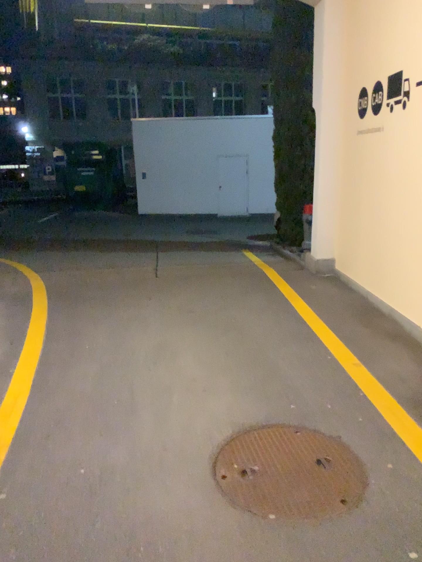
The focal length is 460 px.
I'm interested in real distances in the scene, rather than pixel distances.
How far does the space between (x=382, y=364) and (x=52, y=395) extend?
2346 millimetres

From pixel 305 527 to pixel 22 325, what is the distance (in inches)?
135

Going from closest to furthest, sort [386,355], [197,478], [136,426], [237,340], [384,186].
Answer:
1. [197,478]
2. [136,426]
3. [386,355]
4. [237,340]
5. [384,186]

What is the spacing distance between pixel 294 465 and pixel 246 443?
11.7 inches

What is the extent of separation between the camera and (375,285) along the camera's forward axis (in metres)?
4.72

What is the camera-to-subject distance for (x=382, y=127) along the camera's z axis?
4449 millimetres

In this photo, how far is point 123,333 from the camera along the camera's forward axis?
4.15 meters

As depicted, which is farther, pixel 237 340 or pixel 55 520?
pixel 237 340

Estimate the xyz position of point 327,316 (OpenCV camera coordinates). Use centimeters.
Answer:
(113, 40, 446)

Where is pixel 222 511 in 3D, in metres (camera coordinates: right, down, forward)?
(0.05, 1.03, 2.02)

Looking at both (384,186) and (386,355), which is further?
(384,186)

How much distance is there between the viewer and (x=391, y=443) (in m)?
2.48

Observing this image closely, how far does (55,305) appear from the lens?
16.2 ft

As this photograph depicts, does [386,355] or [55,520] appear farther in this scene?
[386,355]

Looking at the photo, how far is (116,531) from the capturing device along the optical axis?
192 centimetres

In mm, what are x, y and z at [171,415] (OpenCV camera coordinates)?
(-235, 852, 2818)

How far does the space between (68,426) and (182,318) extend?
76.4 inches

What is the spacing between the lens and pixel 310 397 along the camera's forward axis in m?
2.99

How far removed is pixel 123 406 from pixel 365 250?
3153 mm

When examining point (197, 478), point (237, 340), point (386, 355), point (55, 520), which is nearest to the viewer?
point (55, 520)

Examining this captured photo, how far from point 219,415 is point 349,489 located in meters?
0.90

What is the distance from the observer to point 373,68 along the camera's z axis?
4551mm

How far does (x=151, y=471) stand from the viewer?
230 centimetres
